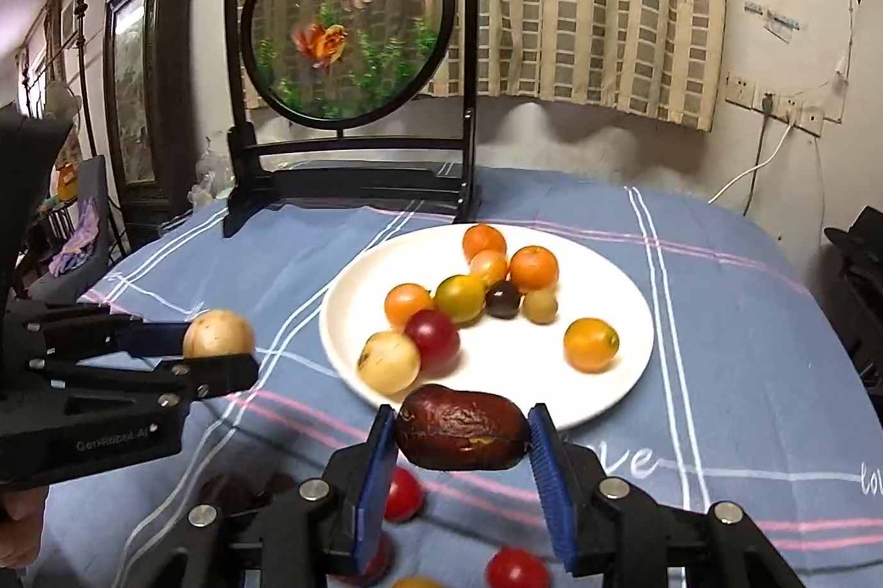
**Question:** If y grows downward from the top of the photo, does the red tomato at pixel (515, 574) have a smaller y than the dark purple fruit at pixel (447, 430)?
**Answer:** no

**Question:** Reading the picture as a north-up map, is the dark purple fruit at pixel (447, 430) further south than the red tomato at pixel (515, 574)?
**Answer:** no

